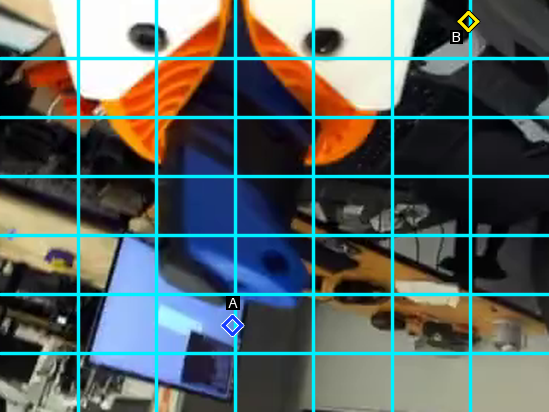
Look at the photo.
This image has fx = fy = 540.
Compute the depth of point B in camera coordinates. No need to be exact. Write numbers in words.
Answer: forty-five centimetres
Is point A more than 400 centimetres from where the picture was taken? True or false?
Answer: false
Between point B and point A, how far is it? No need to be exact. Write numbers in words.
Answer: one hundred forty-five centimetres
